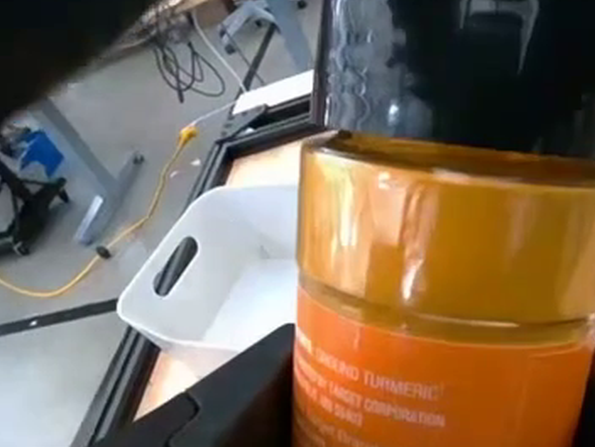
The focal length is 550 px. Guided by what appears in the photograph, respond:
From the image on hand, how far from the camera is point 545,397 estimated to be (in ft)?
0.213

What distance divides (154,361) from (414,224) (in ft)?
1.430

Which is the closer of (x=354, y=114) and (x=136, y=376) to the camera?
(x=354, y=114)

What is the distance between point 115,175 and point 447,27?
10.438 feet

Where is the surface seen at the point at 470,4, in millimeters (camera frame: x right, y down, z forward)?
(19, -24, 60)

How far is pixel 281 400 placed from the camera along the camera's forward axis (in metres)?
0.085

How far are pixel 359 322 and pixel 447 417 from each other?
16 mm

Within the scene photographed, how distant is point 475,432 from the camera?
64 millimetres

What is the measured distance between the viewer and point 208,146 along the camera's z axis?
299.4 centimetres

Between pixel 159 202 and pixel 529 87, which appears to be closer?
pixel 529 87

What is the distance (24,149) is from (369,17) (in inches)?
136.75

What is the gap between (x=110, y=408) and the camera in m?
0.422

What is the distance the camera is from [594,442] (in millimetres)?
73

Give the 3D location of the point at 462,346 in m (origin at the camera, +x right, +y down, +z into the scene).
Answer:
(0.020, 0.015, 0.062)

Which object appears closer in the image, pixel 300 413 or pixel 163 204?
pixel 300 413

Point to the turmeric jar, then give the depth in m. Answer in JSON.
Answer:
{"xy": [458, 288], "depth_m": 0.062}

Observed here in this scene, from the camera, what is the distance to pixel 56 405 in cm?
188.1

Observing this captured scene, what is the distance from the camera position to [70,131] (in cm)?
281.2
